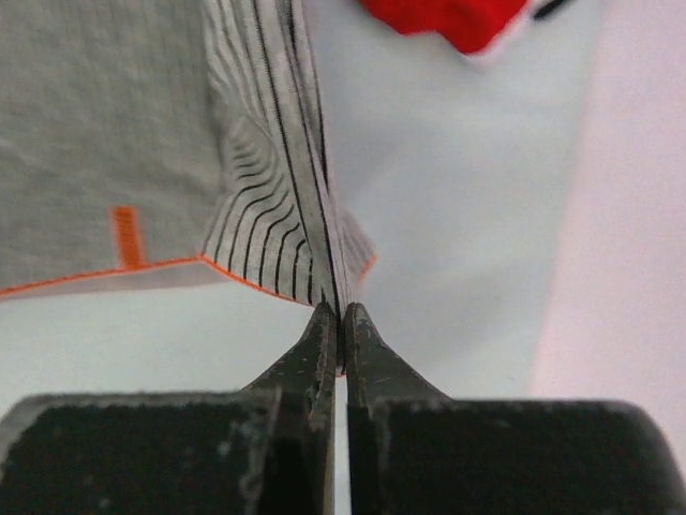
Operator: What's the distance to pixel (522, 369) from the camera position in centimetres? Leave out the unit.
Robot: 53.7
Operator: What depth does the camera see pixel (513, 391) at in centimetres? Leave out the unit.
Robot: 53.7
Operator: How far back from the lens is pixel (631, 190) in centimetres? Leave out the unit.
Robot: 45.5
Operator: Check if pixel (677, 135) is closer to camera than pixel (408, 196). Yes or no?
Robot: no
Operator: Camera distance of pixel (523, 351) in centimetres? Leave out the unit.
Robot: 52.8
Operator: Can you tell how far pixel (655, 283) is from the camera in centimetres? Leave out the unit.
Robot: 44.9
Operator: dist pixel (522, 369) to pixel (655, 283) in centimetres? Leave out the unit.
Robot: 16.8
